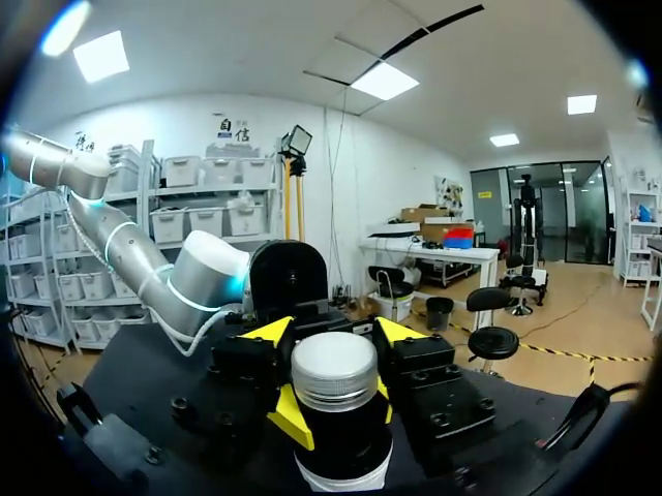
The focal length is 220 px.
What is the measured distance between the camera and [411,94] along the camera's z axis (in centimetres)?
203.3

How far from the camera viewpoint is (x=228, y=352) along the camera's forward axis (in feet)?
0.236

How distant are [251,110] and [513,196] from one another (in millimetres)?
5020

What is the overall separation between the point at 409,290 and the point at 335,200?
134.2cm

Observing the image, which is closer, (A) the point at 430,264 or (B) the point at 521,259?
(B) the point at 521,259

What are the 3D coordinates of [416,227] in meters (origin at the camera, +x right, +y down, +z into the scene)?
(0.837, -0.196, 2.185)

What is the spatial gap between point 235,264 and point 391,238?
6.588 ft

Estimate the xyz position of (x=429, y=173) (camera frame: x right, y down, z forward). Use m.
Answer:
(1.621, -1.278, 3.406)

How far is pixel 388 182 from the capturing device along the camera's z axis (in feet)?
9.534

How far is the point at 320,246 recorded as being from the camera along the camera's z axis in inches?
95.93

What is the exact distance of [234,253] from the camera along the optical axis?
29.9 centimetres

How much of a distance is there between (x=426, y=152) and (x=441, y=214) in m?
1.262

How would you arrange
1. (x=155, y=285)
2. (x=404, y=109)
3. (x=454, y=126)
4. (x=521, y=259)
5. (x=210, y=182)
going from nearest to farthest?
1. (x=155, y=285)
2. (x=210, y=182)
3. (x=521, y=259)
4. (x=404, y=109)
5. (x=454, y=126)

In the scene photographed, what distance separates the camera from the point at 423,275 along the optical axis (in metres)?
2.994

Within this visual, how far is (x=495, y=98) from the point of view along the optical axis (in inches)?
65.38

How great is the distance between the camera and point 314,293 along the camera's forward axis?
18.6cm

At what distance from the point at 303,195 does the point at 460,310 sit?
6.985 feet

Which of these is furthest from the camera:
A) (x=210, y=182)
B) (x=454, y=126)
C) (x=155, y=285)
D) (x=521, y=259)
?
(x=454, y=126)

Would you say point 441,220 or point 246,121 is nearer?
point 246,121

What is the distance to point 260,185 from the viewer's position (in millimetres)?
1653

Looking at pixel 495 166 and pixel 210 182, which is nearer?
pixel 210 182

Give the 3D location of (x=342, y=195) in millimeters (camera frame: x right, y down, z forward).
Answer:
(74, -601, 2542)

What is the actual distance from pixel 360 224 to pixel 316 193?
69.4 centimetres
